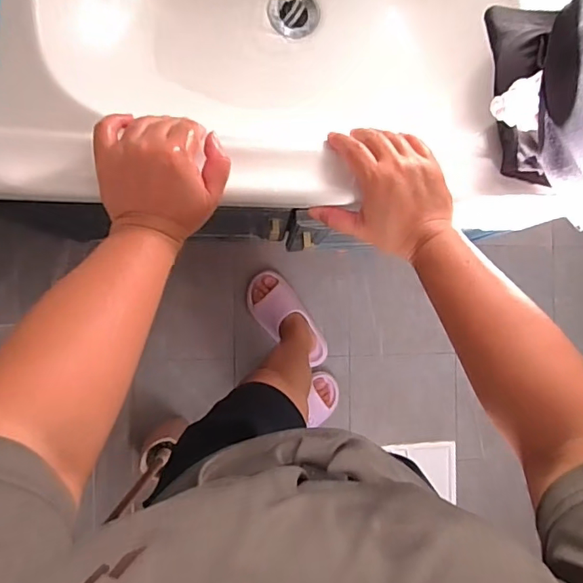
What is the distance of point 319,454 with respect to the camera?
1.313 ft

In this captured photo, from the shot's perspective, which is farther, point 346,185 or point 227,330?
point 227,330

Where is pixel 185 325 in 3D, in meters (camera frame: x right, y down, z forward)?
(-0.250, 0.084, 1.265)

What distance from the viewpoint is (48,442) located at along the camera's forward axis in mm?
270

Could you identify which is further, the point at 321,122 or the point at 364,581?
the point at 321,122

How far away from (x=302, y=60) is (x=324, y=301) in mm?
747

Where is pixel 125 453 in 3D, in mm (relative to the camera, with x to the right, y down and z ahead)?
(-377, 379, 1213)

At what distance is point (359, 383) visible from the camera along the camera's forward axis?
128.4cm

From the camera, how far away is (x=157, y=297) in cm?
40.5

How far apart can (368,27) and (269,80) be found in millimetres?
138

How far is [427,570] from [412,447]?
1115mm

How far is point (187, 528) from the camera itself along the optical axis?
8.25 inches

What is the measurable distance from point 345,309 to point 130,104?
83.4cm

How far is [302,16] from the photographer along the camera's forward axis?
602 millimetres

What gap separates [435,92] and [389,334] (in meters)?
0.766

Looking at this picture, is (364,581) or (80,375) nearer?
(364,581)

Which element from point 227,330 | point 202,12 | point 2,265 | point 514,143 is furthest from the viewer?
point 227,330

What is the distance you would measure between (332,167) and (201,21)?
0.818 ft

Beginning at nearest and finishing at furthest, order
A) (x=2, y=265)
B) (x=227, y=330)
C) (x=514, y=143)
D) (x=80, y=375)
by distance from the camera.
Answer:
(x=80, y=375), (x=514, y=143), (x=2, y=265), (x=227, y=330)

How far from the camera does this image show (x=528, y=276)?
1.334 meters

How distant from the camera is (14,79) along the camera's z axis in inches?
18.83

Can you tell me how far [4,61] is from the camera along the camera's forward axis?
0.475 m

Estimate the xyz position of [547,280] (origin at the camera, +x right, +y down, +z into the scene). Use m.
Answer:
(0.734, -0.033, 1.320)
